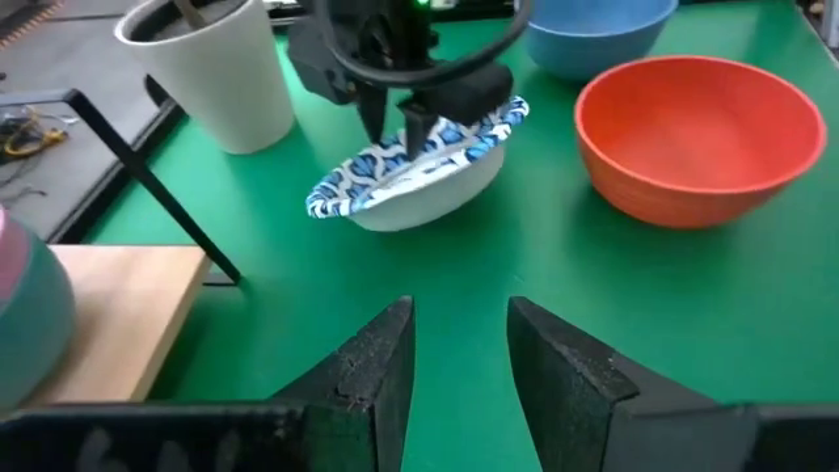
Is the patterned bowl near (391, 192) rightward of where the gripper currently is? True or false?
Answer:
False
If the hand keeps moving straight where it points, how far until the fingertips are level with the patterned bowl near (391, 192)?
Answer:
17.8 centimeters
